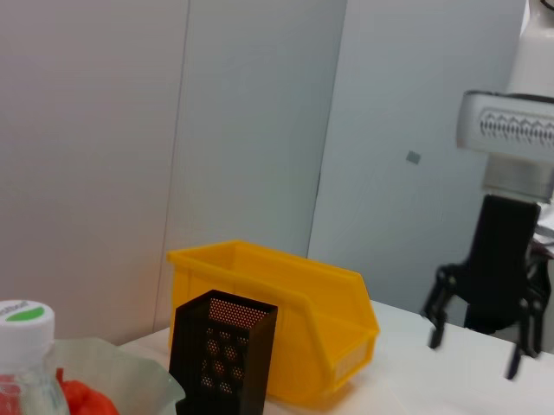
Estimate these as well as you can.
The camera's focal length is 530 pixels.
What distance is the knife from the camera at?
not in the image
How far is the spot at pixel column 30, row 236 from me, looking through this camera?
0.492 m
